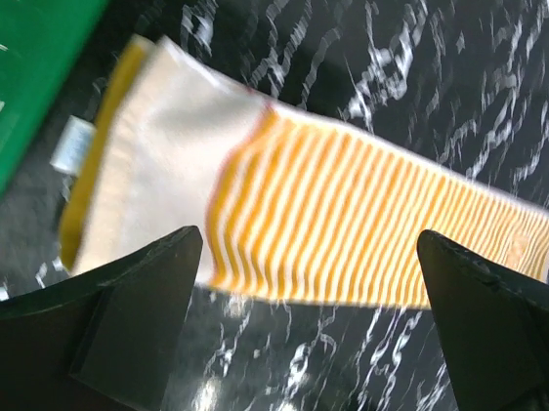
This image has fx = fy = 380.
how much to nudge the hand left or right for the small label @ 76,137
Tell me briefly. It's 5.9 inches left.
How distant is the cloth @ 311,210 from the gripper fingertips? Tell me briefly. Estimated at 8.3 inches.
Would a 6 inches advance of the TCP along its approach vector fall short of the small label @ 76,137? no
